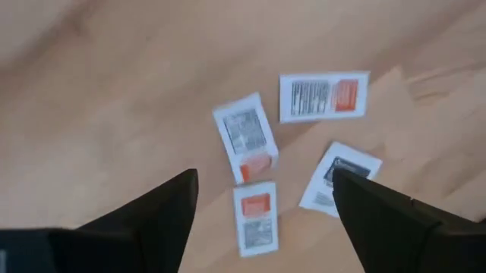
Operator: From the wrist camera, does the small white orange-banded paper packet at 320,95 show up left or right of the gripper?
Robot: Right.
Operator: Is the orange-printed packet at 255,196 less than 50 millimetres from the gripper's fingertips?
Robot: Nope.
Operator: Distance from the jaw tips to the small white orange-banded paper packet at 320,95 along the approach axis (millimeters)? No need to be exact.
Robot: 71 millimetres.
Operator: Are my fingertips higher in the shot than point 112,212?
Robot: Yep.
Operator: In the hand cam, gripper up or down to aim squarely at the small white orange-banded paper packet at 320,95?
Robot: Up.
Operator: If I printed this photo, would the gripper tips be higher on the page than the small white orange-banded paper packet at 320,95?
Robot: Nope.
